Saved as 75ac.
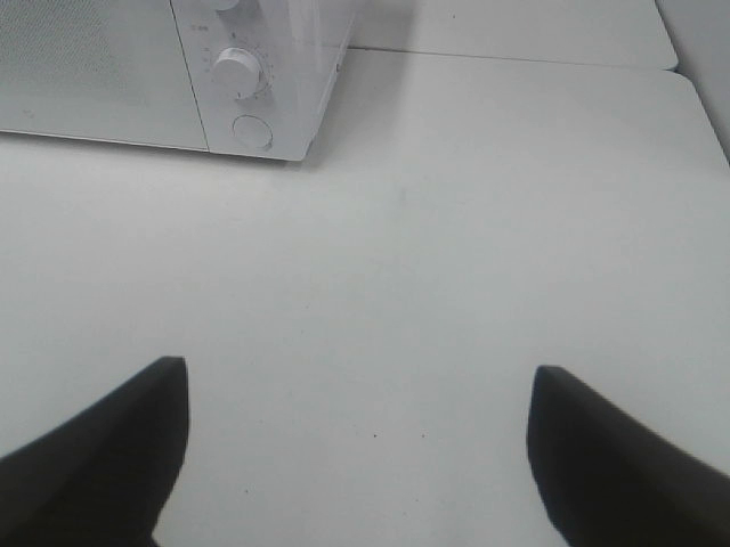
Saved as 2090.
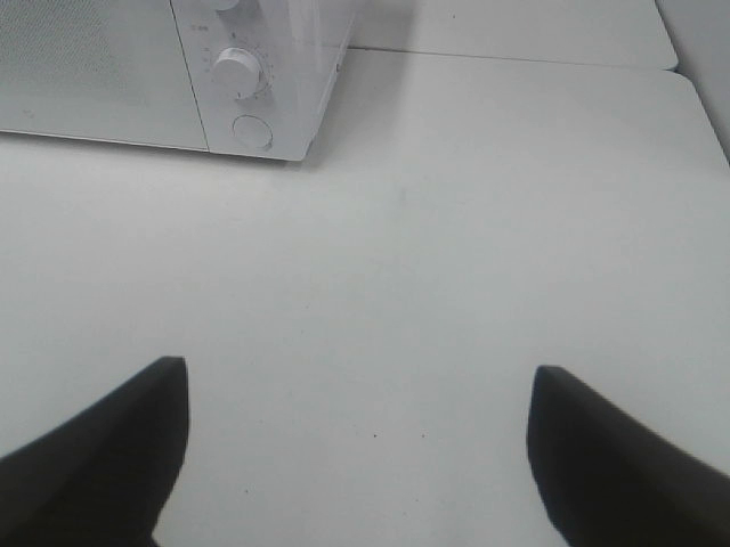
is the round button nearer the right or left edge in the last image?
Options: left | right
left

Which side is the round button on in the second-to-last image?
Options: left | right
left

